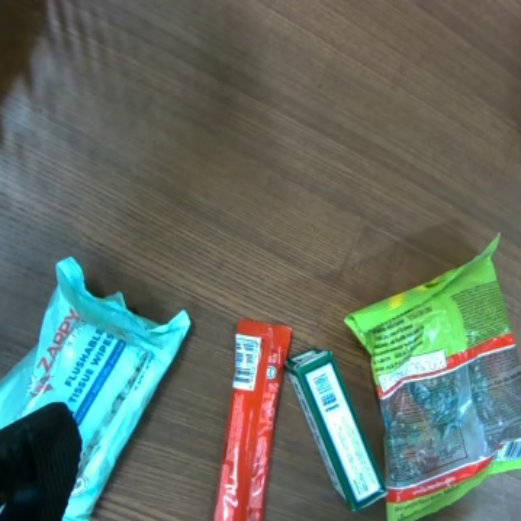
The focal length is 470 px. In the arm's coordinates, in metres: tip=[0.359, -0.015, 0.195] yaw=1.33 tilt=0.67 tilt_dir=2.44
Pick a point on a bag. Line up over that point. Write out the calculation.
Bag: at (434, 334)
Going straight down, the gripper lands at: (200, 358)
Error right in the picture ~ 0.143 m
Error up in the picture ~ 0.016 m
Picture right, in the arm's axes = (cos(yaw), sin(yaw)) = (cos(1.33), sin(1.33)) = (0.238, 0.971)
Picture up, in the arm's axes = (-sin(yaw), cos(yaw)) = (-0.971, 0.238)
Move = error right * picture right + error up * picture up = 0.143 * (0.238, 0.971) + 0.016 * (-0.971, 0.238) = (0.018, 0.143) m
New position = tip + move = (0.359, -0.015) + (0.018, 0.143) = (0.377, 0.128) m
Distance to move = sqrt(0.018**2 + 0.143**2) = 0.144 m
Already lined up (within 0.02 m)? 0.144 >= 0.02, so no
